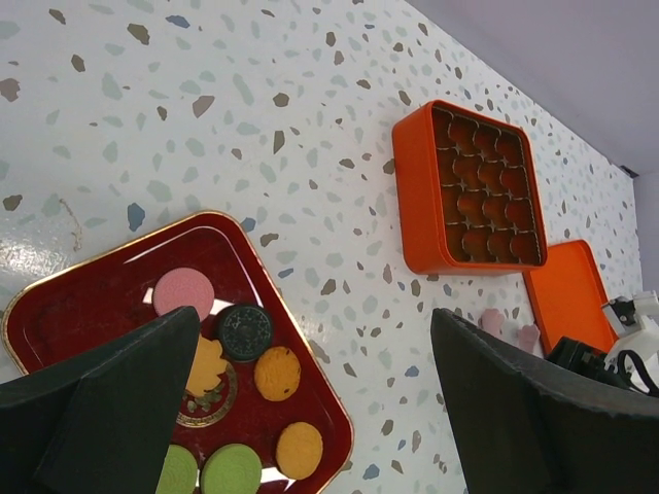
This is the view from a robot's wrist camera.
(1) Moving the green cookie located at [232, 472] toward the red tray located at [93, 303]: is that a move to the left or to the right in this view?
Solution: Left.
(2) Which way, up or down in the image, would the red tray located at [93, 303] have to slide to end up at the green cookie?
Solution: Down.
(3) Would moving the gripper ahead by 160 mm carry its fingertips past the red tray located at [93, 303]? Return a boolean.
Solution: True
